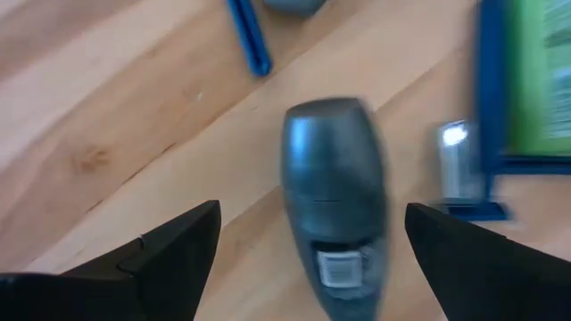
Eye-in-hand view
I need to line up with the grey tube near 335,201. How far sideways?

It's 0.9 centimetres right.

To point the jaws dead-on at the blue razor near 248,37, how much should they move horizontally and vertically in the tool frame?

Approximately 2.8 centimetres left and 6.4 centimetres up.

Along the approach direction, how far is the grey tube near 335,201 past the fingertips?

1.2 centimetres from the fingertips.

